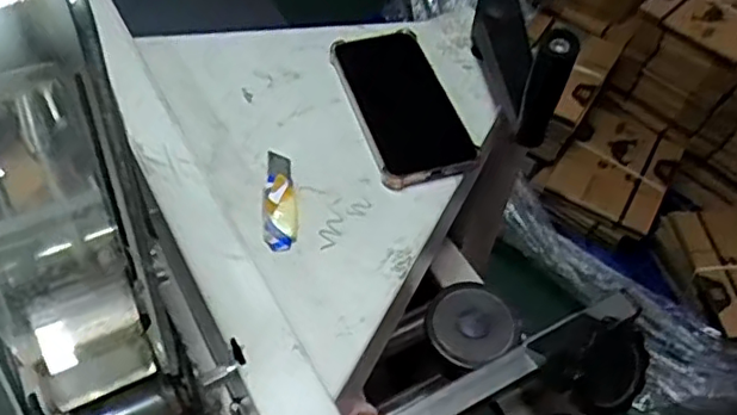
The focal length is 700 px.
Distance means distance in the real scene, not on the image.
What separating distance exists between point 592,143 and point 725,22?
372 millimetres

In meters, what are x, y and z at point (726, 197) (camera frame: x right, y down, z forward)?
(0.775, -0.022, 1.519)

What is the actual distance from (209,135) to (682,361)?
1052 millimetres

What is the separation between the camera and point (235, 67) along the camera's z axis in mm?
621

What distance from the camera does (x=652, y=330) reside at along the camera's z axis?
1.280 m

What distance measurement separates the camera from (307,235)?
1.663 feet

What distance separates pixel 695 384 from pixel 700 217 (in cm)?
32.7

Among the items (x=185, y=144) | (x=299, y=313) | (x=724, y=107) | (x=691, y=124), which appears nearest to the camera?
(x=299, y=313)

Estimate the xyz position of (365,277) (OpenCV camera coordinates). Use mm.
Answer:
(-2, 49, 491)

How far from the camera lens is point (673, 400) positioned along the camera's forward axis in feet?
4.260

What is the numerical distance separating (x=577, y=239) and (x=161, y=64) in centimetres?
102.5

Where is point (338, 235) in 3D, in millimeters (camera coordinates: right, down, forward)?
(-22, 20, 509)

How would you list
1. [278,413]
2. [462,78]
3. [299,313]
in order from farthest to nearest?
1. [462,78]
2. [299,313]
3. [278,413]

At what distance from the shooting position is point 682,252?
139.3 cm

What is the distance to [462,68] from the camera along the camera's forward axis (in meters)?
0.633

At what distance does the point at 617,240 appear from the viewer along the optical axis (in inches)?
54.19

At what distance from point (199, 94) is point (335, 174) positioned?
0.145 meters

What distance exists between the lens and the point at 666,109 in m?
1.579

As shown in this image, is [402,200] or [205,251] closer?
[205,251]

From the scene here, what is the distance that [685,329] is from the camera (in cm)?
125.8

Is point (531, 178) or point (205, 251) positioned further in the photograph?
point (531, 178)

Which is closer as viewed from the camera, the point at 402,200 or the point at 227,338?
the point at 227,338

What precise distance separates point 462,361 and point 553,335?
85 millimetres
